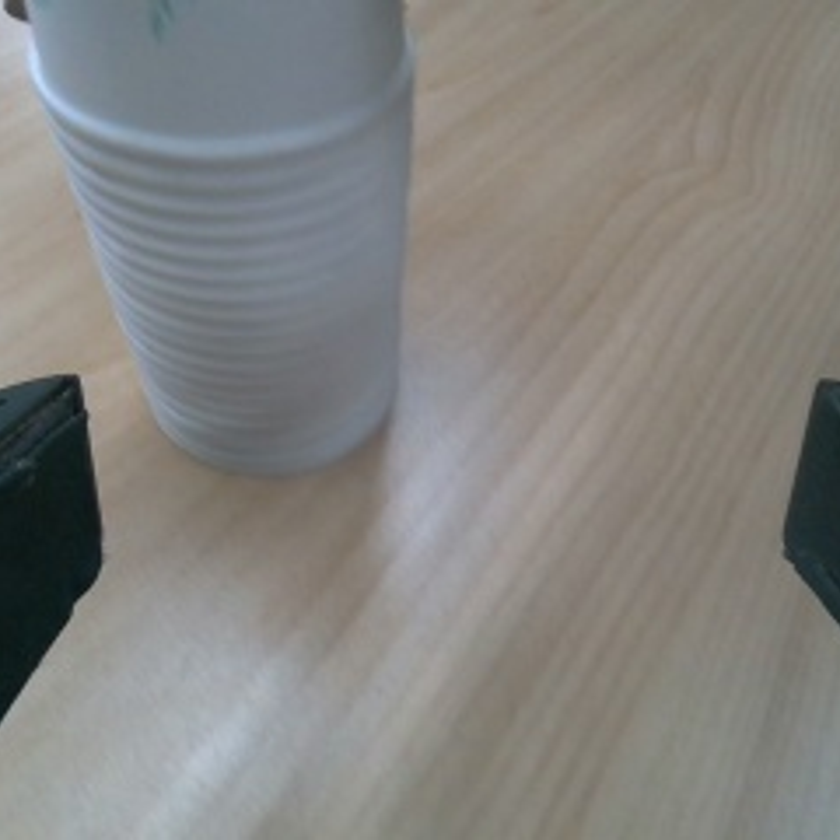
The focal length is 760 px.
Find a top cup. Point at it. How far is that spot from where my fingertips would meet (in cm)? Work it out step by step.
Where the fingertips would meet: at (463, 433), depth: about 11.2 cm
Top cup: at (180, 68), depth: about 11.6 cm
Forward = object depth - fingertip depth = 11.6 - 11.2 = 0.4 cm
Right of the fingertips: about -4.3 cm
Down from the fingertips: about -5.6 cm
Straight-line distance = sqrt(forward^2 + right^2 + down^2) = sqrt(0.4^2 + (-4.3)^2 + (-5.6)^2) = 7.1 cm
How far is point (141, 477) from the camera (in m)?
0.201
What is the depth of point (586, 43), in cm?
35.1
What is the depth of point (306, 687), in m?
0.170
